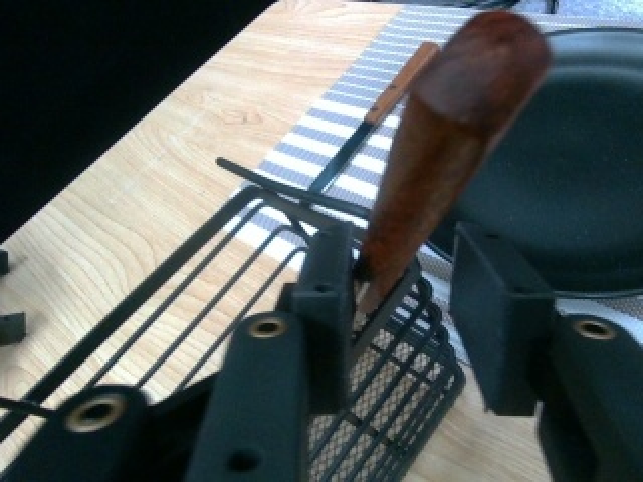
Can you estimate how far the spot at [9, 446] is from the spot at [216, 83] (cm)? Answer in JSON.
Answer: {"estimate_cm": 37.0}
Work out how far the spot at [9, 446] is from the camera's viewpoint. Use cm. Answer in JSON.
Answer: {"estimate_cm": 29.6}
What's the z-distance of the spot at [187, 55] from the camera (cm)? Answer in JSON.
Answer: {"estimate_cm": 90.4}
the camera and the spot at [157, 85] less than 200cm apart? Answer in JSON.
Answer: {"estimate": true}
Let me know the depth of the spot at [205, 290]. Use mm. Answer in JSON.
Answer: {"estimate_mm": 315}
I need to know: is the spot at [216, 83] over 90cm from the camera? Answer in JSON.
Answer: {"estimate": false}
